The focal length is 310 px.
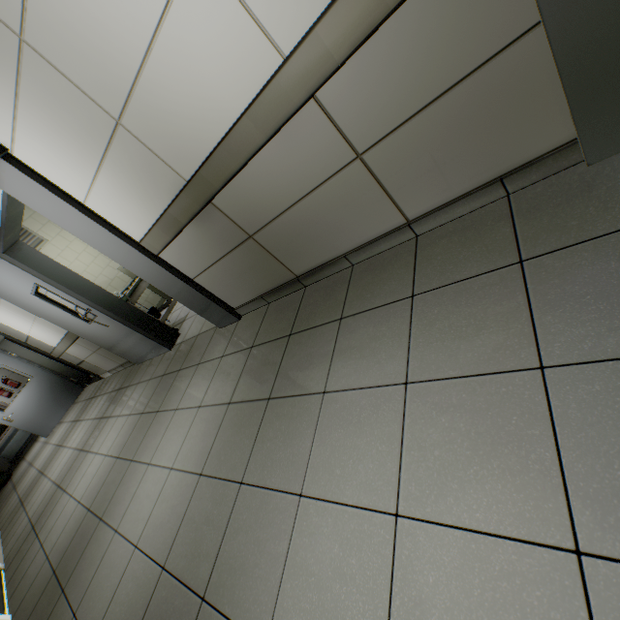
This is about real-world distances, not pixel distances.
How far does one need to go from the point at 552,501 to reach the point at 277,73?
183cm

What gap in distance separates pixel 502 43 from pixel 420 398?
1.39 meters

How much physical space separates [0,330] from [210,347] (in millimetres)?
5682

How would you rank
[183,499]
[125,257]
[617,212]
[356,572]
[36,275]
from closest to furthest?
[356,572], [617,212], [183,499], [125,257], [36,275]

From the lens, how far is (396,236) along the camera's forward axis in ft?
6.40

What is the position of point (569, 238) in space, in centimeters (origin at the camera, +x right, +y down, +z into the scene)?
(102, -28, 122)

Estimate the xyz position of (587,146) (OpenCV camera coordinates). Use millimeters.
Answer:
(1149, -676, 1283)

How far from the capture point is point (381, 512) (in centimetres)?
113

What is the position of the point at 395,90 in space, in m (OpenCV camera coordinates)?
(0.37, -0.96, 1.36)

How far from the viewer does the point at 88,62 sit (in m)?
1.58

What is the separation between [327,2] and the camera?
1183 mm

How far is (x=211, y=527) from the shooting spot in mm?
1722

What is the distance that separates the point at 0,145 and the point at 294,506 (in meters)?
2.99

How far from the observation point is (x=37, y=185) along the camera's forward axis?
230 centimetres

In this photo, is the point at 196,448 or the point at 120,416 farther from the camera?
the point at 120,416

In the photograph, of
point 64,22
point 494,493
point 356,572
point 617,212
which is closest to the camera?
point 494,493

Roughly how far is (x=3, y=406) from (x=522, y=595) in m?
13.0

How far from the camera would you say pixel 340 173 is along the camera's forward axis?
68.0 inches

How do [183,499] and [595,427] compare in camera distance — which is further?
[183,499]

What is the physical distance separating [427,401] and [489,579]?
548 millimetres

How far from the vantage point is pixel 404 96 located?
1364 mm

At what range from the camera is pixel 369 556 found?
1075 mm

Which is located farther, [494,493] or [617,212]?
[617,212]
